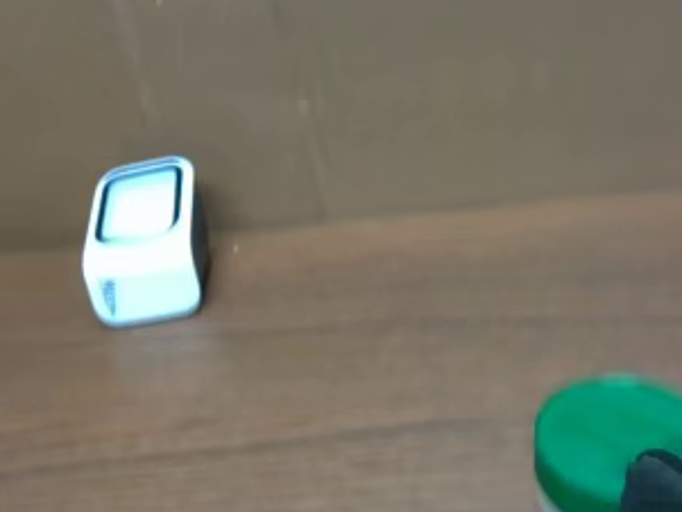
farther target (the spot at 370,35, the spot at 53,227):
The spot at 53,227.
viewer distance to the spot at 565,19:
54.4 centimetres.
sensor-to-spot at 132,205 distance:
58.7 centimetres.
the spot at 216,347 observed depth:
52.9 centimetres.
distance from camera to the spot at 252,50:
59.8 centimetres.
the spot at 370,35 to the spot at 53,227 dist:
38.7 centimetres.
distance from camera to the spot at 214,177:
66.9 centimetres.
